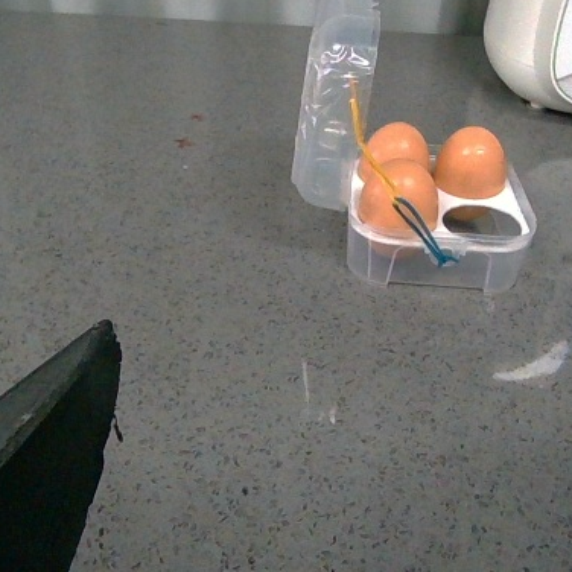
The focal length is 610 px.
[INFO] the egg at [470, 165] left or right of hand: right
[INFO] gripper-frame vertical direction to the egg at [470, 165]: down
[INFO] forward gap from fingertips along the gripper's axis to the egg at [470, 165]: 23.3 centimetres
